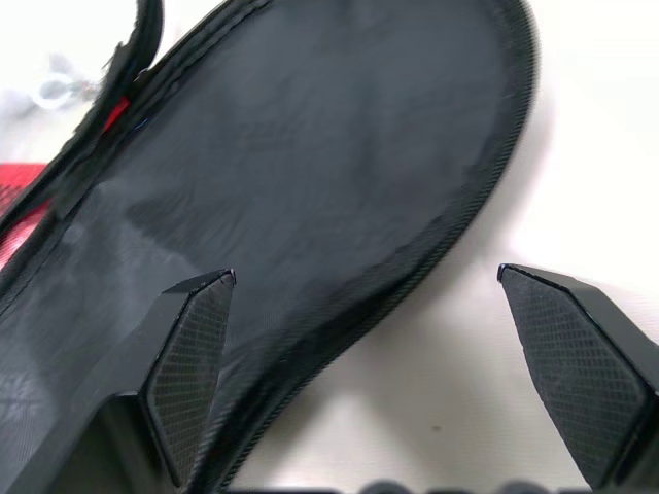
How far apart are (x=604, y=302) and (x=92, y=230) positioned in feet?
0.582

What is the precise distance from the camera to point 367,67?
15.3cm

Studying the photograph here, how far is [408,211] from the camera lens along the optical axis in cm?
12.3

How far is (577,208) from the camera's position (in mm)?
115

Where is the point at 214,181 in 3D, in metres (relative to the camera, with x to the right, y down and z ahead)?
(-0.043, -0.026, 0.160)

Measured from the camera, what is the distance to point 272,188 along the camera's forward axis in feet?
0.487

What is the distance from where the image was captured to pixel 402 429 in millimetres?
108

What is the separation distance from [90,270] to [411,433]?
13.5 centimetres

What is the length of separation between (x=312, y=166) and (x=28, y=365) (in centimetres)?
12.6

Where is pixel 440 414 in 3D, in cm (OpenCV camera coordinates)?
(3.0, 4.4, 10.6)

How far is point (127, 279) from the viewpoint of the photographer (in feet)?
0.507

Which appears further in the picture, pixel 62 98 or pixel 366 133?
pixel 62 98

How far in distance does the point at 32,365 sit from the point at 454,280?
0.493ft

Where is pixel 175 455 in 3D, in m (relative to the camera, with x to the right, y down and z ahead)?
(-0.024, 0.034, 0.066)

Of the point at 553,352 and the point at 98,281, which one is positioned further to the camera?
the point at 98,281

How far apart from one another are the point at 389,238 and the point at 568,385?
0.060 m

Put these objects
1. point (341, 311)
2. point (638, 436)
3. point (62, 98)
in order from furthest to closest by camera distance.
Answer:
point (62, 98) > point (341, 311) > point (638, 436)

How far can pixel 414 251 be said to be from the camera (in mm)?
116

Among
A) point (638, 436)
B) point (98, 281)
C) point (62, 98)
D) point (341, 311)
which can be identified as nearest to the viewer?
point (638, 436)

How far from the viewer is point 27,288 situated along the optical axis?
0.163 m

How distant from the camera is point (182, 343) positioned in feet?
0.229

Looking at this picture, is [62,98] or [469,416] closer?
[469,416]

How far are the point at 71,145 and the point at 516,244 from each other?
7.23 inches
